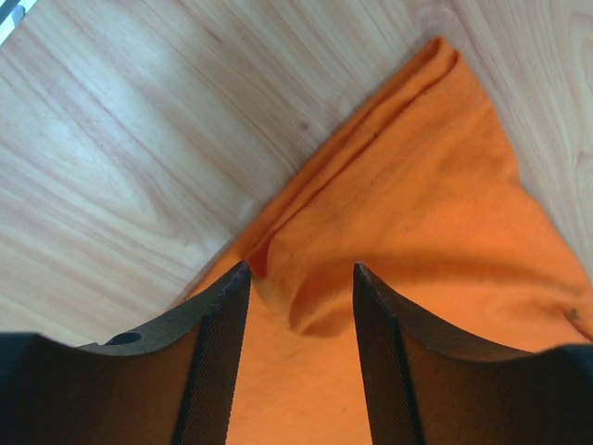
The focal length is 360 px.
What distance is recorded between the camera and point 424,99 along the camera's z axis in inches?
5.61

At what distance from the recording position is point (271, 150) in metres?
0.145

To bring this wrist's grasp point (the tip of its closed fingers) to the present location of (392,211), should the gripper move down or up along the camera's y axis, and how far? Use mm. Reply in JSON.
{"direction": "up", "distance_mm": 27}

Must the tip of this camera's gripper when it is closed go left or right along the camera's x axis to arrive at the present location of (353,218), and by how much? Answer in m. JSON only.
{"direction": "right", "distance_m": 0.024}

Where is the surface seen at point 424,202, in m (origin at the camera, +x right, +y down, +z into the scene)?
(0.057, -0.011, 0.169)

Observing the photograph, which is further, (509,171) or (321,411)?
(321,411)

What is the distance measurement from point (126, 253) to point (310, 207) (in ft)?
0.262

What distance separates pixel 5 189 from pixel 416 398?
149 millimetres

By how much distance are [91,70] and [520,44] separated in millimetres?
165

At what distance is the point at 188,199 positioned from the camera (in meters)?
0.146

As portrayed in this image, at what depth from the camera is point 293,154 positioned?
14.8cm

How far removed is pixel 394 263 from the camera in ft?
0.592

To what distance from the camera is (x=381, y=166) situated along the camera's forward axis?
154mm

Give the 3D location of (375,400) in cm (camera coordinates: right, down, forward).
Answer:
(2.1, 5.0, 10.2)

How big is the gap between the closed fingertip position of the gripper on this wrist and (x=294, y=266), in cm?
1.8

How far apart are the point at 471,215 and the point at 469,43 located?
7.8 cm

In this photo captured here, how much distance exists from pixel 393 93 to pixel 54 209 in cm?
13.8

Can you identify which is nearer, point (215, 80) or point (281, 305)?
point (215, 80)

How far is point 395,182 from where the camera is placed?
16.0 centimetres

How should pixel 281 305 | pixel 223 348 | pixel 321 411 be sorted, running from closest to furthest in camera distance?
pixel 223 348 < pixel 281 305 < pixel 321 411

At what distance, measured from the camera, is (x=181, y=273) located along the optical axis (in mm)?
161

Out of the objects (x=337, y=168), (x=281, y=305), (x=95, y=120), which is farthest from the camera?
(x=281, y=305)

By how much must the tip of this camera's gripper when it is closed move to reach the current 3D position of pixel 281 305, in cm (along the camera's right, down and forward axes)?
(-0.9, 1.8, 2.3)

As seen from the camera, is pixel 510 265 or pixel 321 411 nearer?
pixel 510 265

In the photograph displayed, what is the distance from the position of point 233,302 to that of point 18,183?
9.0cm

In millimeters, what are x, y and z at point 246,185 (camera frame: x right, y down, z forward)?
(-23, -16, 149)

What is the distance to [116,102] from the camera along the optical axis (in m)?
0.123
